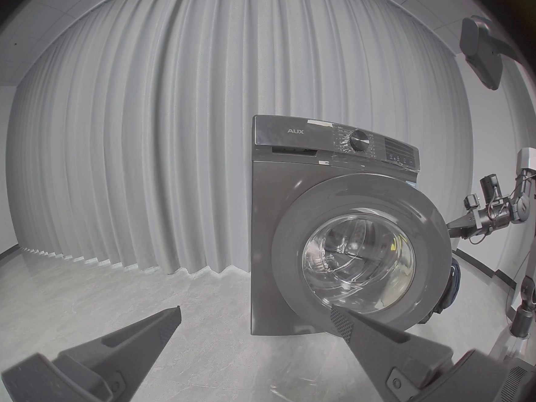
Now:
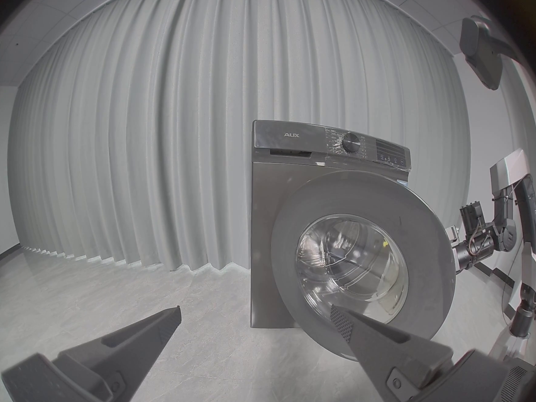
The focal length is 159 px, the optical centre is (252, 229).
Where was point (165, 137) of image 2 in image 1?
[161, 135]
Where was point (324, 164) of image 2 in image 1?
[330, 163]
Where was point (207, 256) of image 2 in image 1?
[206, 259]
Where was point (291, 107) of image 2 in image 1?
[293, 104]
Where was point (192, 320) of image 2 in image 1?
[189, 326]
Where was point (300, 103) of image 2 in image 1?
[302, 99]
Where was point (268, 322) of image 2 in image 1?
[269, 328]
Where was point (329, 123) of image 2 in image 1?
[334, 120]
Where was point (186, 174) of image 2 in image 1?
[183, 174]
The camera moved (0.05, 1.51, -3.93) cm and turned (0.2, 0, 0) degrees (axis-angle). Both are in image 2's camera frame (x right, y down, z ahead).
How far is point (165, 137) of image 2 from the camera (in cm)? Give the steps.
Same point in image 1: (161, 135)
Lens distortion: too large to triangulate
Estimated depth ≈ 84.1 cm
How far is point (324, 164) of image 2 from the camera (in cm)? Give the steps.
Same point in image 1: (330, 163)
Lens distortion: too large to triangulate
Estimated depth ≈ 42.4 cm
